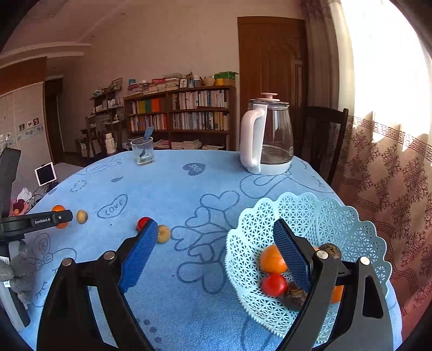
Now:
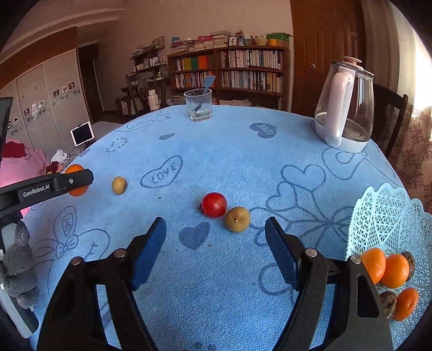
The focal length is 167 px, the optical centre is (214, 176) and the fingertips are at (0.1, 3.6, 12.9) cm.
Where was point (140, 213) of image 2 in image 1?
[97, 235]
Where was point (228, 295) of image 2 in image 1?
[155, 283]
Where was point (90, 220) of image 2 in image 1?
[61, 242]
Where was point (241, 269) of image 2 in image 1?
[164, 266]
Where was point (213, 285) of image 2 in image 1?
[145, 277]
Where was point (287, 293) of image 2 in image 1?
[199, 281]
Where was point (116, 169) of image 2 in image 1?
[79, 205]
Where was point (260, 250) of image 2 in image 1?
[178, 254]
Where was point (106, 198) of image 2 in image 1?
[72, 226]
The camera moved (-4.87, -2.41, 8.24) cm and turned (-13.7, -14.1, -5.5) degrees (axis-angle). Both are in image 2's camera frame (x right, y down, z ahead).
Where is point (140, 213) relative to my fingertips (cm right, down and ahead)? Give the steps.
In image 1: (97, 235)
Lens distortion: too large to triangulate
Depth ≈ 20.1 cm
Right of the camera ≈ -9.7 cm
Down from the camera ≈ 4.8 cm
From the fingertips = (right, down, depth) - fingertips = (-9.7, 4.8, 20.1) - (0.1, 3.6, 12.9) = (-9.8, 1.2, 7.2) cm
Would closing now pinch that exact spot? no
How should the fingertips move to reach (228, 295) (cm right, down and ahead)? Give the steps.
In image 1: (155, 283)
Lens distortion: large, but it mostly cancels out here
Without the rotation = (155, 283) rotated by (13.7, 14.1, 5.5) degrees = (196, 226)
Parallax in y = 226 - 295 = -69 px
Pixels from centre = 226 - 176 = 50 px
Depth = (focal length · move down - pixels from centre · move ahead) / parallax = (167 · (-2.41) - 50 · 8.24) / (-69) = (-402.47 - 412) / (-69) = -814.47 / (-69) = 11.8 cm
Right of the camera ≈ 1.2 cm
Down from the camera ≈ 10.3 cm
From the fingertips = (right, down, depth) - fingertips = (1.2, 10.3, 11.8) - (0.1, 3.6, 12.9) = (1.1, 6.7, -1.1) cm
Would closing now pinch that exact spot? no
